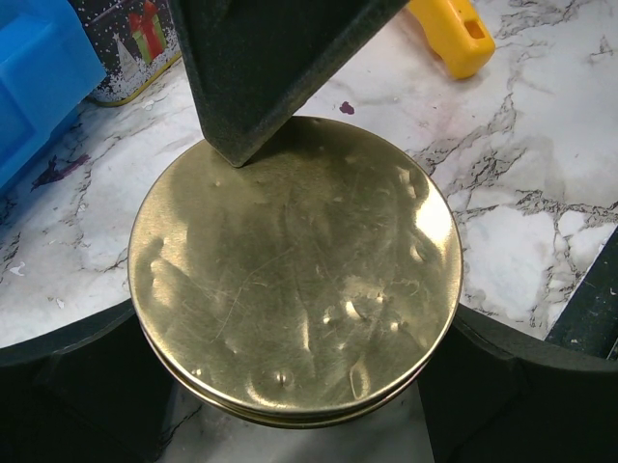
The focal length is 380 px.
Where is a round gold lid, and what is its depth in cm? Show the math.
Location: (294, 270)
Opposite edges: (138, 315), (457, 234)
Size in pixels = √((457 - 138)² + (315 - 234)²) = 329 px
True size ≈ 7.8 cm
Depth = focal length × true size / size in pixels = 380 × 7.8 / 329 = 9.0 cm
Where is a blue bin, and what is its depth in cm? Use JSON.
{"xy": [34, 77], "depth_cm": 14.4}
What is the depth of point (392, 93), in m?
0.21
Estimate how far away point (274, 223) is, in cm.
9.5
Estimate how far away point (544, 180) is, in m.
0.19
